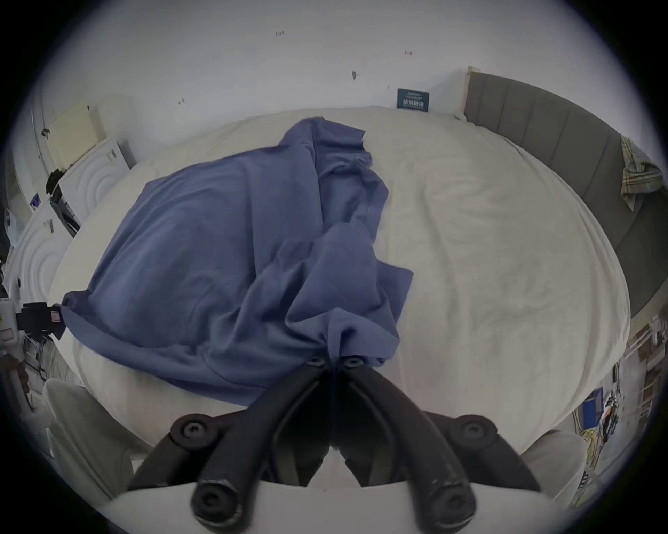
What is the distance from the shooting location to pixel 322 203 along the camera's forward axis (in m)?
0.238

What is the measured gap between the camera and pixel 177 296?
0.177m

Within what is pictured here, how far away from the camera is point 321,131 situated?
33.5cm

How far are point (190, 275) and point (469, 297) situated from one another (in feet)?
1.002

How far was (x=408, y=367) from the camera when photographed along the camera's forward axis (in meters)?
0.136

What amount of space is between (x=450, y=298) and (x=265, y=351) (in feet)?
0.549

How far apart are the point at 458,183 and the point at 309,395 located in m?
0.357

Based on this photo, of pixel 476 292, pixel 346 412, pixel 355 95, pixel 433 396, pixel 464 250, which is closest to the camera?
pixel 346 412

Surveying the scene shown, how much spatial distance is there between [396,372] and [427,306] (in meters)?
0.066

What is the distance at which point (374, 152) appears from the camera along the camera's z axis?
34.3 centimetres

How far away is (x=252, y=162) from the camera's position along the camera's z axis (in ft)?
1.085

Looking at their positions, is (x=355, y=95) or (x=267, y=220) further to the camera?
(x=355, y=95)

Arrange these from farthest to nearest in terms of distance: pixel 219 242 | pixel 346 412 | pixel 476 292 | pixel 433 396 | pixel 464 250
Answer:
pixel 219 242 → pixel 464 250 → pixel 476 292 → pixel 433 396 → pixel 346 412

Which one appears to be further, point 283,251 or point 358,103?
point 358,103

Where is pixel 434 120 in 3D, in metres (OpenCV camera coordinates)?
(0.387, -0.567, 0.559)

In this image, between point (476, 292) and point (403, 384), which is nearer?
point (403, 384)

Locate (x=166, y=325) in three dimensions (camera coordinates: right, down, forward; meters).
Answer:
(-0.178, 0.062, 0.155)

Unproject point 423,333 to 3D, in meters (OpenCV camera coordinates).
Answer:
(0.076, 0.056, 0.150)

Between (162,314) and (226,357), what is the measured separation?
115 millimetres

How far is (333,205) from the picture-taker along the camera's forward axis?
23.4cm

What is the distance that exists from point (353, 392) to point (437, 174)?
351mm

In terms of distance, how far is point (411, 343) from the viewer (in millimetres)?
147

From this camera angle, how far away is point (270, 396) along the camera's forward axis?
6.4 centimetres
